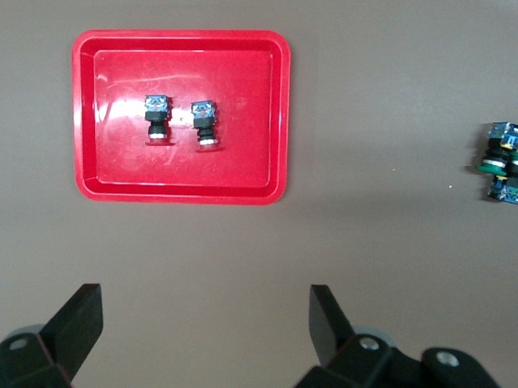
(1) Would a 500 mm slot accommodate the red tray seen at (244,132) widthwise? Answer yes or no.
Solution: Yes.
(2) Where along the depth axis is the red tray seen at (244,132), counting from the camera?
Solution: 57.0 cm.
